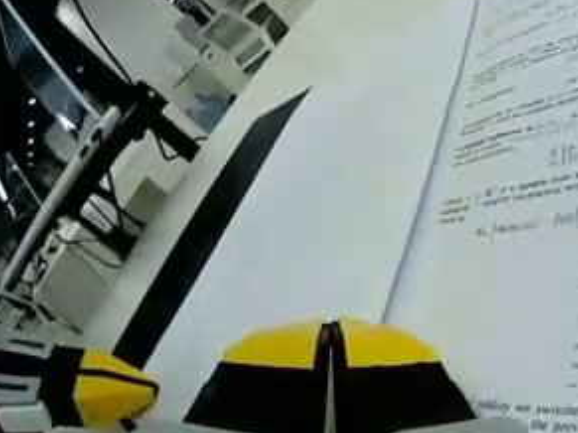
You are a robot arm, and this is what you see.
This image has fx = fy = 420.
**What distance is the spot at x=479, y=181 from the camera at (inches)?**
It's 5.2 inches away.

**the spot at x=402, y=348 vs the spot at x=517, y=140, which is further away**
The spot at x=517, y=140, it's more distant.

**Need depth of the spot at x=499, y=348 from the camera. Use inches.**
Close to 3.6 inches.

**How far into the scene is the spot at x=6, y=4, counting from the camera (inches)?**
That's 15.2 inches.

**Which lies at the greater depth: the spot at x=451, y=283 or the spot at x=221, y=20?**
The spot at x=221, y=20 is the more distant one.

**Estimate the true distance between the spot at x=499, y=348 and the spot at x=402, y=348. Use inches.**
Somewhere around 1.0 inches.

